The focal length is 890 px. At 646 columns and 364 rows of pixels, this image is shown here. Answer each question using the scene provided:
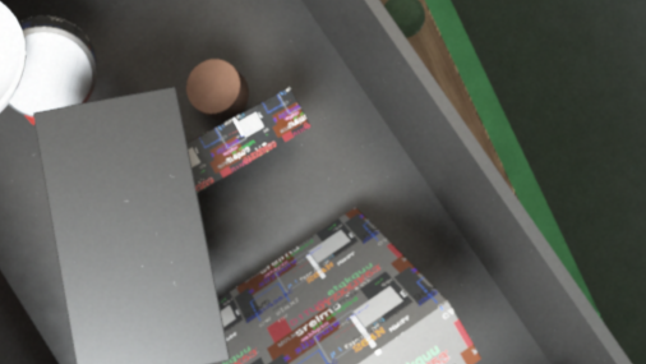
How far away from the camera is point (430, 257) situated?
0.859 metres

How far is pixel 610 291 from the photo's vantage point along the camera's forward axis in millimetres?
1603

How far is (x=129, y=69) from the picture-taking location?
0.858 meters

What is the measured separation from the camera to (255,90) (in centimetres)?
86.2

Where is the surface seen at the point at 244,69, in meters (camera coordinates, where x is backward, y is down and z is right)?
(-0.863, -0.110, -0.077)

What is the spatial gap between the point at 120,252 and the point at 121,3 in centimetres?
33.1

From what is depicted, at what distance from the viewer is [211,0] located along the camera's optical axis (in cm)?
86.7

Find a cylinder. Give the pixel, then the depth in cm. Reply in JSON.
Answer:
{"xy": [217, 90], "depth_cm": 79.5}

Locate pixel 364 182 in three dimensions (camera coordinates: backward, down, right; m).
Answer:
(-0.861, 0.000, 0.040)

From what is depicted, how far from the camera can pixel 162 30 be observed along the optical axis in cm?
86.2

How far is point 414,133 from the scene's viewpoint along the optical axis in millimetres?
779

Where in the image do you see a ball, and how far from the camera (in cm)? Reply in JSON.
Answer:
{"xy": [406, 13], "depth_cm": 83.5}

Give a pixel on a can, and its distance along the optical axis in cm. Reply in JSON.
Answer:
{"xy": [54, 65], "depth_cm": 74.3}

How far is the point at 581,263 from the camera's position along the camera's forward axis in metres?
1.692
